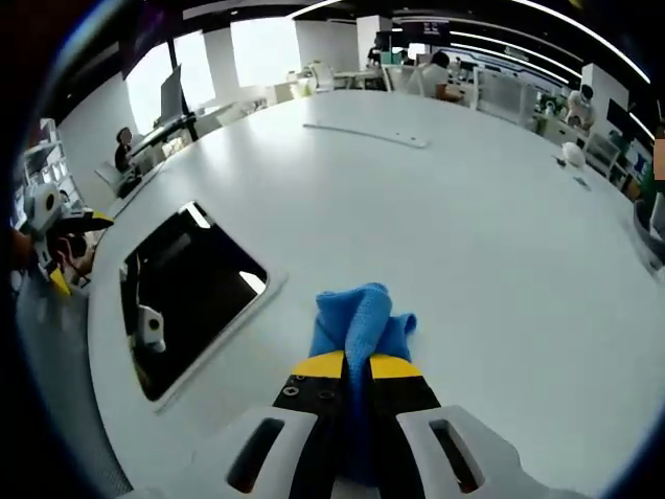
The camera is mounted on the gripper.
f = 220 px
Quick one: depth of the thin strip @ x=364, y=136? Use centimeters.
36.0 cm
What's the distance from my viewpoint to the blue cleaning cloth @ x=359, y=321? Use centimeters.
10.9 cm
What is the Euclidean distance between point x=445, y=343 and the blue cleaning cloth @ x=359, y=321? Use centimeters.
6.2 cm
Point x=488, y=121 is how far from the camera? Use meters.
0.470 m
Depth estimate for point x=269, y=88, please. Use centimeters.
364.0 cm
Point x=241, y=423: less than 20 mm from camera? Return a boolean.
False
